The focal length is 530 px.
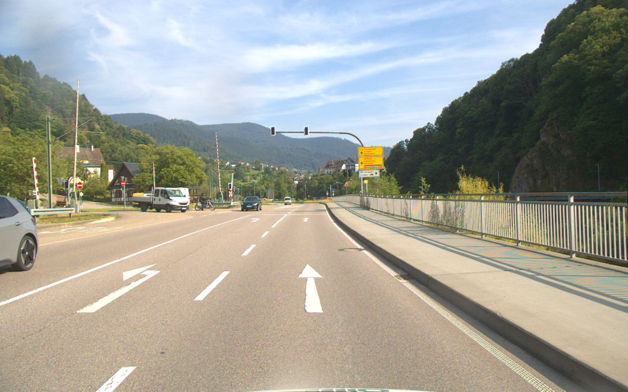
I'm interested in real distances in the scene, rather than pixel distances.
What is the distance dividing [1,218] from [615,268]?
1121 centimetres

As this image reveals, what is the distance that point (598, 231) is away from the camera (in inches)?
362

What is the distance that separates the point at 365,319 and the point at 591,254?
5.17 metres

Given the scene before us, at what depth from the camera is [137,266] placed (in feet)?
38.5

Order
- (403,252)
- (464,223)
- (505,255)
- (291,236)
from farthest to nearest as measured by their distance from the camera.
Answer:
(291,236) > (464,223) > (403,252) > (505,255)

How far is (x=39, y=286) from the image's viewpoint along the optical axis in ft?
29.4

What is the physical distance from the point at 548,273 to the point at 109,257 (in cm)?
1028

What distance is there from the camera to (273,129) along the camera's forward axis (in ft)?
154

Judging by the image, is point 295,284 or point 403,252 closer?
point 295,284

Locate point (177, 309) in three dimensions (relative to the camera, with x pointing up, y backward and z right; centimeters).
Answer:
(-153, -721, -193)

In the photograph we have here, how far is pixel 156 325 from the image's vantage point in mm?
6313

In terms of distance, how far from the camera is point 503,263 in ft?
32.8

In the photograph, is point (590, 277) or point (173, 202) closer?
point (590, 277)

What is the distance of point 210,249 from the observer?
611 inches

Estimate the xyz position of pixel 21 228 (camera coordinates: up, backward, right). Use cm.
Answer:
(-69, -1054, -594)

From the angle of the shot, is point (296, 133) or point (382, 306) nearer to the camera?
point (382, 306)

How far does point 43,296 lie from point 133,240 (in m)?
11.0

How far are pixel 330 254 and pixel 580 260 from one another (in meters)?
6.39

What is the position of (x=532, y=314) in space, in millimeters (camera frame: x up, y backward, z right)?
(-1326, -6056, 2448)

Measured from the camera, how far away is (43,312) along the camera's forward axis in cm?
693

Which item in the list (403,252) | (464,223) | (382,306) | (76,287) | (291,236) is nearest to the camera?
(382,306)

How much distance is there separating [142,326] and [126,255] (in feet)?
26.8

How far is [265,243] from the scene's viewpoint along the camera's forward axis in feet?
57.3
